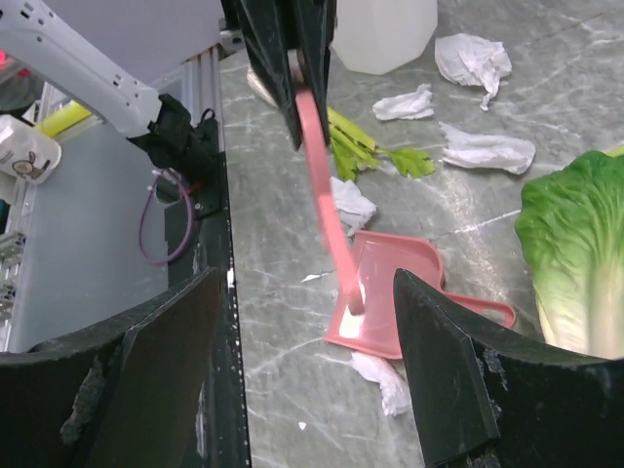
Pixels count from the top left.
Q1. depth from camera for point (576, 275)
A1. 0.260m

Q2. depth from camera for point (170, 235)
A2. 0.637m

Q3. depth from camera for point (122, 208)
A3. 0.715m

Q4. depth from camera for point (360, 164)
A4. 0.527m

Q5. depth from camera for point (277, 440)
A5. 0.450m

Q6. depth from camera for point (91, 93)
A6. 0.465m

